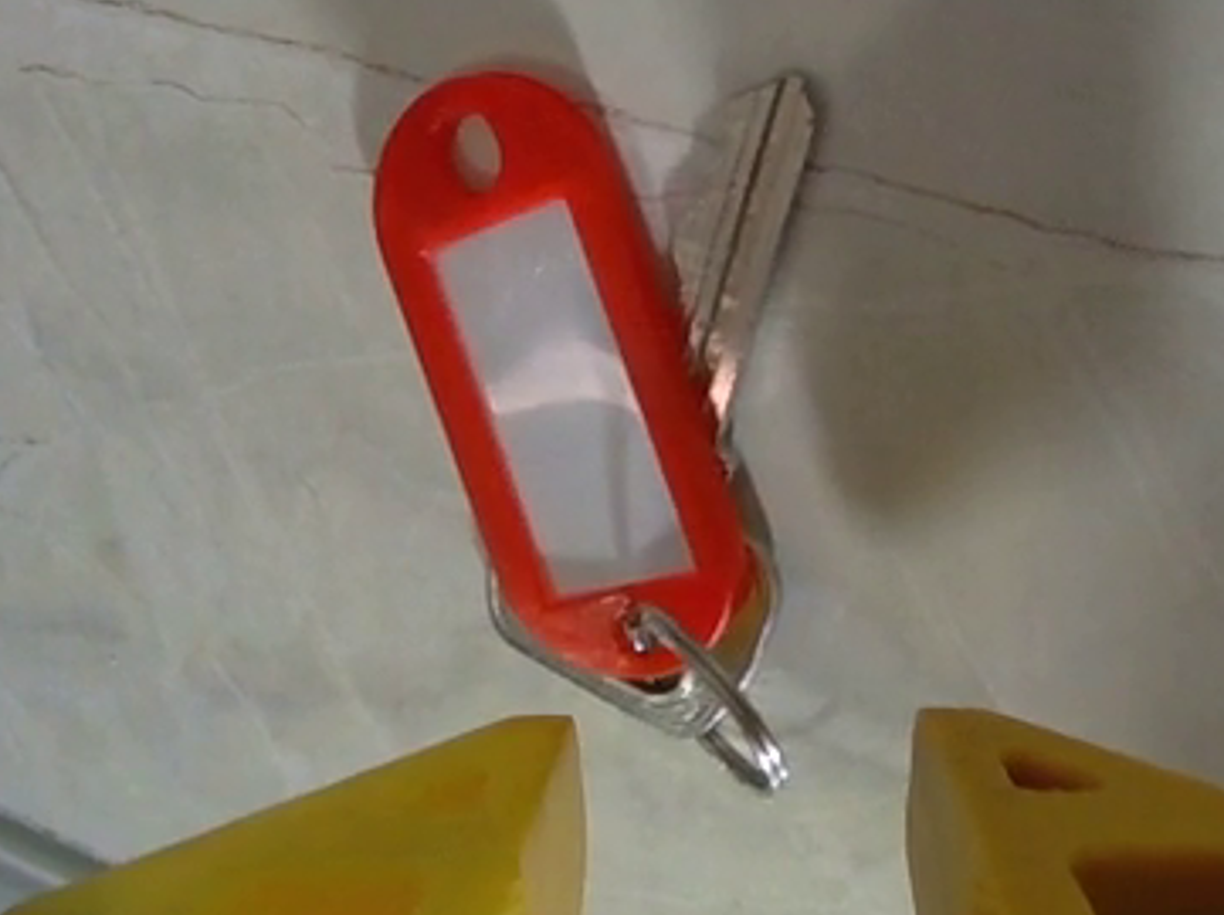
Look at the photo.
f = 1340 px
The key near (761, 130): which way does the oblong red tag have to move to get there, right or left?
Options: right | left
right
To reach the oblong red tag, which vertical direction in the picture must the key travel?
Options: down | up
down
